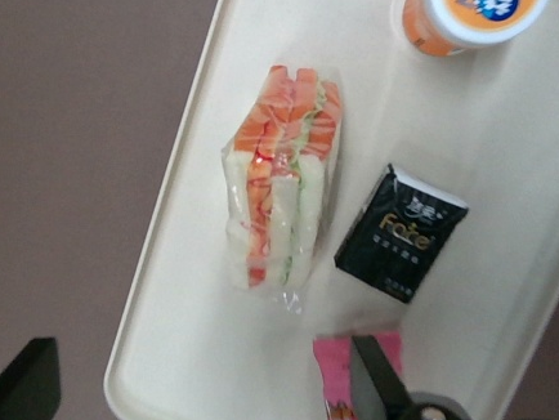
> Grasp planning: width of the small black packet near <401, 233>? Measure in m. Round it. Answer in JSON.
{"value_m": 0.05}
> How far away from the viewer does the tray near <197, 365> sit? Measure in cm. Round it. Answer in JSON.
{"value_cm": 36}
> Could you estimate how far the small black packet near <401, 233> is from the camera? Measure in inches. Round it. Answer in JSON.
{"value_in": 12}
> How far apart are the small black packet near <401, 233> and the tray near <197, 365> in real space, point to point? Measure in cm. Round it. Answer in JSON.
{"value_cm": 18}
